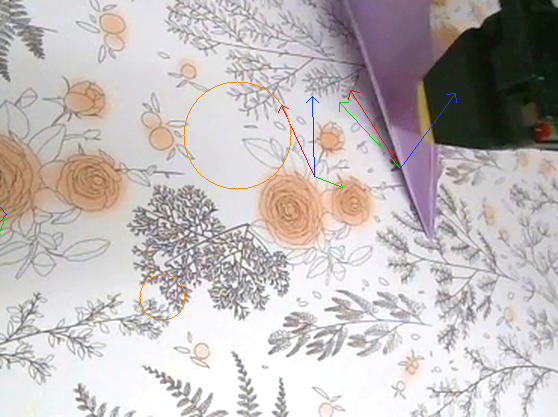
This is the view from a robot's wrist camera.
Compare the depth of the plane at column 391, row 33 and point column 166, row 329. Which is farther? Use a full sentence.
Comparing the plane at column 391, row 33 with point column 166, row 329, the object at greater depth is the plane at column 391, row 33.
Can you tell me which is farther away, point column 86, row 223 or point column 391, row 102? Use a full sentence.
Depth comparison of point column 86, row 223 and point column 391, row 102: the farther is point column 391, row 102.
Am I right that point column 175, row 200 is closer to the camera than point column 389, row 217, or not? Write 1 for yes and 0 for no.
1
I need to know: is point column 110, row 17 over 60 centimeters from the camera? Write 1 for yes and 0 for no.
0
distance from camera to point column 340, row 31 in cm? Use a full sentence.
The camera sees point column 340, row 31 at a depth of 37.2 centimeters.
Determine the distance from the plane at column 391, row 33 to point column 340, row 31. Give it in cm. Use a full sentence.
The vector from the plane at column 391, row 33 to point column 340, row 31 has a length of 3.2 centimeters.
